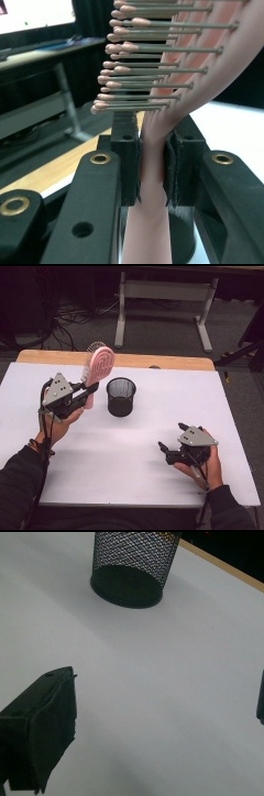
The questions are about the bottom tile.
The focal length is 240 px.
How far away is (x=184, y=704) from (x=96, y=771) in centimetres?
7.9

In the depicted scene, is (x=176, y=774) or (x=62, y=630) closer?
(x=176, y=774)

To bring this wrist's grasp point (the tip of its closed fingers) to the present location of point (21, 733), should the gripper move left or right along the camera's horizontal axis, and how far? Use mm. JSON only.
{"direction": "left", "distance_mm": 44}

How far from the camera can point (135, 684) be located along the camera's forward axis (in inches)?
7.19

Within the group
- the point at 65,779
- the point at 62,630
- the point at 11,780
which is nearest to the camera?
the point at 11,780

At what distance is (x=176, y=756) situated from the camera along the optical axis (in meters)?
0.148

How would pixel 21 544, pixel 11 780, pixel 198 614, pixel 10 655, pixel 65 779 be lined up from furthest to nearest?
pixel 21 544 > pixel 198 614 > pixel 10 655 > pixel 65 779 > pixel 11 780

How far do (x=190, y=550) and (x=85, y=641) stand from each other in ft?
1.178

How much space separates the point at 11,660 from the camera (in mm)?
177

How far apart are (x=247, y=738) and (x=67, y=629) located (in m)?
0.167

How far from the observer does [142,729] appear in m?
0.157

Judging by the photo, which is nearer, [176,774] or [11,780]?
[11,780]

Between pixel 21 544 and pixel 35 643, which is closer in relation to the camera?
pixel 35 643

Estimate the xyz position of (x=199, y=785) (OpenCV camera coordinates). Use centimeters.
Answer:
(4.0, 7.2, 13.9)

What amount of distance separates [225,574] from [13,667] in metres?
0.337

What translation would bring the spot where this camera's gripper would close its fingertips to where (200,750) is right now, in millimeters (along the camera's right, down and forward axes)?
(29, 50, 43)

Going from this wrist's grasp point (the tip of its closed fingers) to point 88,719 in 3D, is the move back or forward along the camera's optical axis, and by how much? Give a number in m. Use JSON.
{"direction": "forward", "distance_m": 0.044}

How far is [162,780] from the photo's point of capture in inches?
5.39

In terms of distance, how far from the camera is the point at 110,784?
13.1 cm

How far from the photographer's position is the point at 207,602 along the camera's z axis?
0.292 m

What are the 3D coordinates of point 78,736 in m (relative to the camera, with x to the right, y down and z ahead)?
(-0.032, 0.044, 0.147)

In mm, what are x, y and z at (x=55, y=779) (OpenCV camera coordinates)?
(-40, 61, 129)

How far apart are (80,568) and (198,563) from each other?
19.5 centimetres

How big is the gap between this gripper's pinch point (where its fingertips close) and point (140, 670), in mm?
83

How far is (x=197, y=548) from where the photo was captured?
47.5 cm

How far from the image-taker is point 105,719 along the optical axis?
0.518 ft

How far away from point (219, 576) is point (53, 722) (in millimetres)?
358
